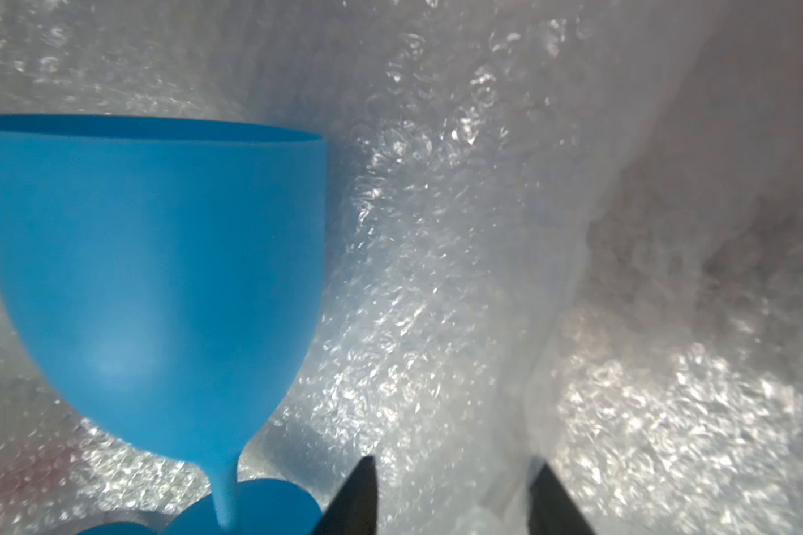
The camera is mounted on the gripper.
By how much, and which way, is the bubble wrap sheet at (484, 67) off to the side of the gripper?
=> right: 0.9cm
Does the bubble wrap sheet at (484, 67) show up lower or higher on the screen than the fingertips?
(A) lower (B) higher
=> B
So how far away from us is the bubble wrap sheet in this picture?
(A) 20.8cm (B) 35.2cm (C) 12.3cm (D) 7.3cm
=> C
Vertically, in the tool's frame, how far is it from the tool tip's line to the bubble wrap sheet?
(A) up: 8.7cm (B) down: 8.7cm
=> A
